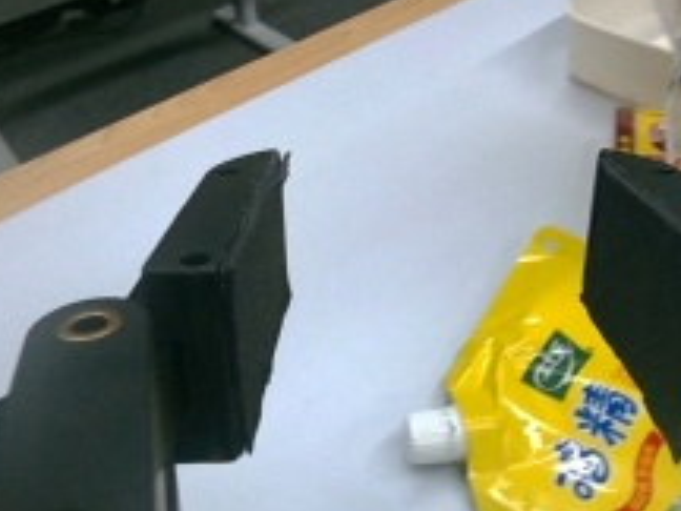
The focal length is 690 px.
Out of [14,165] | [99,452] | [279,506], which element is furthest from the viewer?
[14,165]

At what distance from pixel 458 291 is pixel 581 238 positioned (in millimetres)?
67

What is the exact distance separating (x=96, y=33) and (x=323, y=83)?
5.904ft

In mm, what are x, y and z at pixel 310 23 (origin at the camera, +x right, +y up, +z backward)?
(-85, 686, -2020)

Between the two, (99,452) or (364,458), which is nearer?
(99,452)

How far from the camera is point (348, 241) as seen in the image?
36.7 cm

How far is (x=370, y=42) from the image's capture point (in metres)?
0.55

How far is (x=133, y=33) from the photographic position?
6.696 feet

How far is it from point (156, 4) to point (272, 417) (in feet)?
7.02

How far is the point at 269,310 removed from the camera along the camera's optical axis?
0.327 feet

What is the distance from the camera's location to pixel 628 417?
10.20 inches

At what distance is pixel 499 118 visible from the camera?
0.44 meters

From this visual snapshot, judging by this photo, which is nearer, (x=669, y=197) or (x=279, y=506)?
(x=669, y=197)

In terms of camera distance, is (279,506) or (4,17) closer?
(279,506)

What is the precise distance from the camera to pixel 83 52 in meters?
1.97

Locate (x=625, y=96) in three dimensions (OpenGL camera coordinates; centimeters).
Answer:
(18.7, 10.4, -43.1)

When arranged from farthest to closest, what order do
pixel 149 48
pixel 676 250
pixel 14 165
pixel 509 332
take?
pixel 149 48, pixel 14 165, pixel 509 332, pixel 676 250

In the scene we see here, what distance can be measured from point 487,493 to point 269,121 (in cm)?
28.9

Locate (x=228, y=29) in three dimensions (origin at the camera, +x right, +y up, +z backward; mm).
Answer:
(-320, 654, -1996)

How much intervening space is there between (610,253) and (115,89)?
6.127ft

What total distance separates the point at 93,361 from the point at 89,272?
12.23 inches

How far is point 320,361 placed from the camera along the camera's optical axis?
31.1 centimetres

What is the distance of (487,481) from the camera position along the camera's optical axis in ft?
0.83
